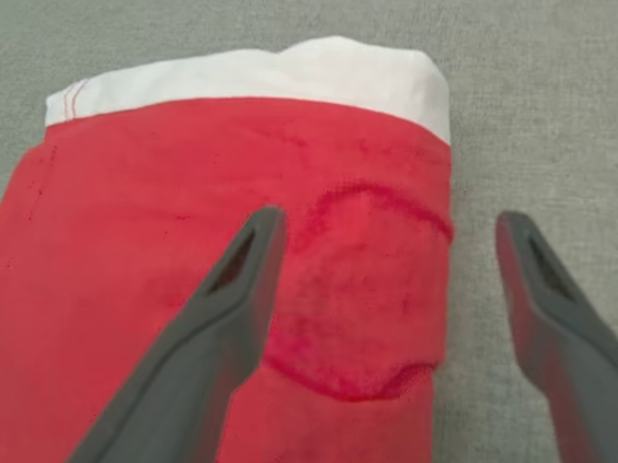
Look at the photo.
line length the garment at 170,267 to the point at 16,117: 199 millimeters
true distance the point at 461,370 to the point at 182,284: 86 millimeters
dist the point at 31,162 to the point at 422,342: 149 millimeters
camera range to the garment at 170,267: 147 millimeters
